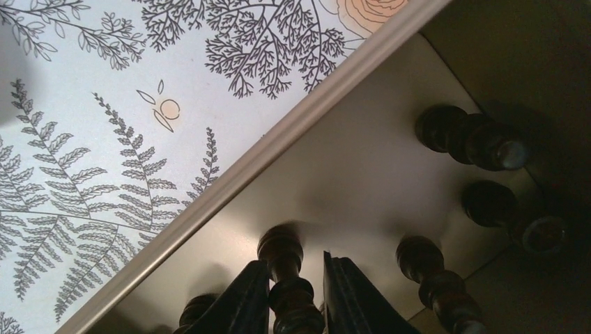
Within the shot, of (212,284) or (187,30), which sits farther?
(212,284)

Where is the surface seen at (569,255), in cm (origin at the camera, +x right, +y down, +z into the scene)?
(9.1, 2.9, 9.9)

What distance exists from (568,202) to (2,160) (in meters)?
0.209

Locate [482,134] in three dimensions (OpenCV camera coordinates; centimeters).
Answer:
(4.8, -0.9, 7.6)

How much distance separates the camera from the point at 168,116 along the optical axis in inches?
4.36

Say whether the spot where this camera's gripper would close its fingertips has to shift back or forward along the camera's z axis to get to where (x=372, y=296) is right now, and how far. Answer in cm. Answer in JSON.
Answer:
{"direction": "back", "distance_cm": 2.9}

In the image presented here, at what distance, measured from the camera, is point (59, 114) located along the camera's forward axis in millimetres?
110

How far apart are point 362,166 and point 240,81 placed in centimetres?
5.5

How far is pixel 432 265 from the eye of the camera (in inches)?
4.22

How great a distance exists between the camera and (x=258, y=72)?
0.107 metres

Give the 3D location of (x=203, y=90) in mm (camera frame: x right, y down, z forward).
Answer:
(-34, -29, 108)

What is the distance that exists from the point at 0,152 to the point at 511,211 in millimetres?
185

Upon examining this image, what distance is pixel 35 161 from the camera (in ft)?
0.376

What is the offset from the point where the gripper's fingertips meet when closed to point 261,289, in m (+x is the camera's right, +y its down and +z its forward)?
(-0.011, -0.002, -0.016)

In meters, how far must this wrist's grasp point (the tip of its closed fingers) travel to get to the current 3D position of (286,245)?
0.020

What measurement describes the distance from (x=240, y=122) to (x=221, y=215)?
3.7 centimetres

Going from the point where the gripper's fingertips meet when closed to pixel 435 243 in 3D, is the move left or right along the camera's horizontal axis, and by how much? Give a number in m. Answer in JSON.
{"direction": "right", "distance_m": 0.054}

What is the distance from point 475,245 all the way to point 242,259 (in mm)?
95

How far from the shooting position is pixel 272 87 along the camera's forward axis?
0.108 metres

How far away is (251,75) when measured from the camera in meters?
0.107

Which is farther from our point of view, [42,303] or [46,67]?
[42,303]

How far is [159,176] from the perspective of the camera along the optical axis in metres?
0.116

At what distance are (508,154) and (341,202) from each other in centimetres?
5.9

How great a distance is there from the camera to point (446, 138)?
0.091m

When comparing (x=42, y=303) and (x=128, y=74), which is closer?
(x=128, y=74)
